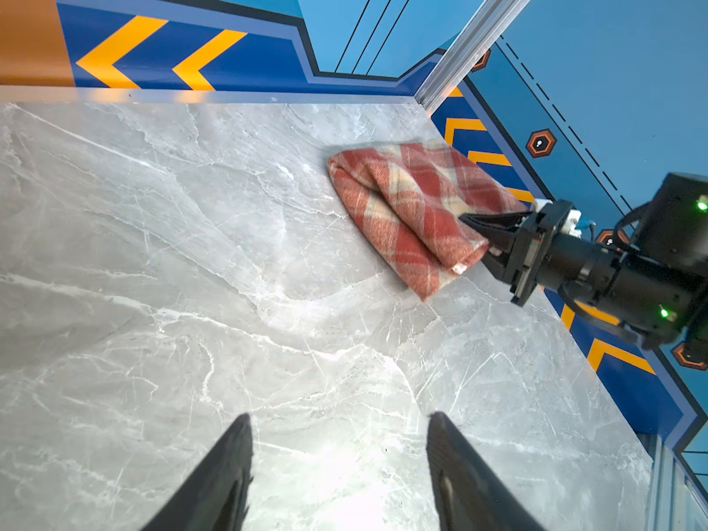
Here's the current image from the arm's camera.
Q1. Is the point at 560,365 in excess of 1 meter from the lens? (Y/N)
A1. N

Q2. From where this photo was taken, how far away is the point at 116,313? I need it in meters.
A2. 0.210

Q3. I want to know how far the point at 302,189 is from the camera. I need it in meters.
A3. 0.348

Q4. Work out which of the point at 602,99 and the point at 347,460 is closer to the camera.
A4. point at 347,460

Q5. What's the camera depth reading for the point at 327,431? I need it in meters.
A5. 0.256

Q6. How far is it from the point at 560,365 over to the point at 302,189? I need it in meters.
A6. 0.466

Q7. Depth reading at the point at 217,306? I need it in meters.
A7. 0.248

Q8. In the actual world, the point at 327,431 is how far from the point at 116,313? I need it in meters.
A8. 0.185

